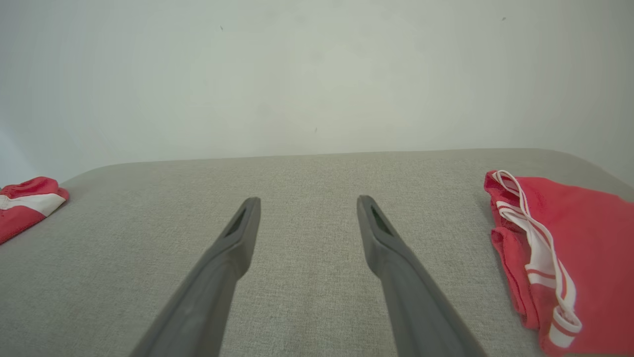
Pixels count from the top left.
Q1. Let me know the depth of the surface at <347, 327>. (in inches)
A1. 7.2 in

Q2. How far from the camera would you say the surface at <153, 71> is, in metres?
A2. 0.608 m

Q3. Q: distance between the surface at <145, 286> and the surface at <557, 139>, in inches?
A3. 32.0 in

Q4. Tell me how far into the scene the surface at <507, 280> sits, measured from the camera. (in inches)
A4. 7.7 in

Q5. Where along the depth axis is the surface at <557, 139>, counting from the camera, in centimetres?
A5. 53.0 cm

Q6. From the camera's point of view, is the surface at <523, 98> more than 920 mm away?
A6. No

